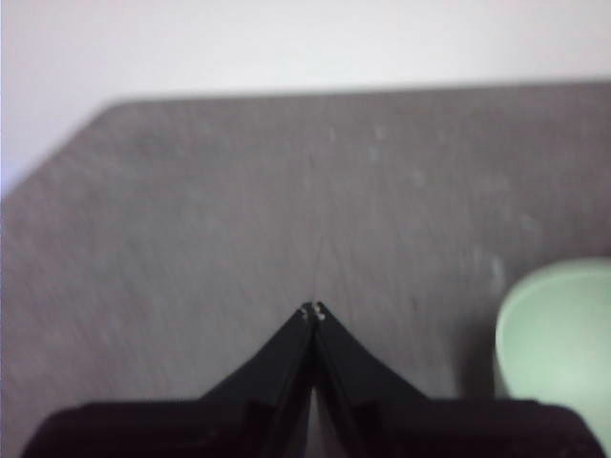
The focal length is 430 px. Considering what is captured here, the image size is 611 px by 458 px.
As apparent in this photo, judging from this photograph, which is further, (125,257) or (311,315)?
(125,257)

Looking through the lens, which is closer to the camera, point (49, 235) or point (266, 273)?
point (266, 273)

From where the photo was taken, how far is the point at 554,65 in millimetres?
741

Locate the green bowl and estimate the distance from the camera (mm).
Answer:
(559, 334), 243 mm

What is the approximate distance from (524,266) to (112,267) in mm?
343

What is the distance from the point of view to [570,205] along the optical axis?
0.42m

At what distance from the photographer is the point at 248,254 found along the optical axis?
0.38 meters

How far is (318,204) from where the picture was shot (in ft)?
1.45

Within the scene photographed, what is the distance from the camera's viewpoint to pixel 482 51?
72.8cm

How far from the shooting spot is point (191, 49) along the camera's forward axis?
726mm

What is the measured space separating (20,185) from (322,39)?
49.1 centimetres

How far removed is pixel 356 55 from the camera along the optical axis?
0.73 metres

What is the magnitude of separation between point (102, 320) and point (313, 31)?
0.57 metres

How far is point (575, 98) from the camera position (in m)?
0.67

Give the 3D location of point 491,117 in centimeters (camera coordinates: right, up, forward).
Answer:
(25.2, 15.9, 61.7)

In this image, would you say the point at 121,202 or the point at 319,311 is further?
the point at 121,202

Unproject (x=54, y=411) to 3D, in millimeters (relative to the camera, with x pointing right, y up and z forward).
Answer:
(-154, -109, 260)

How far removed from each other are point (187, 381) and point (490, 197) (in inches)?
13.14
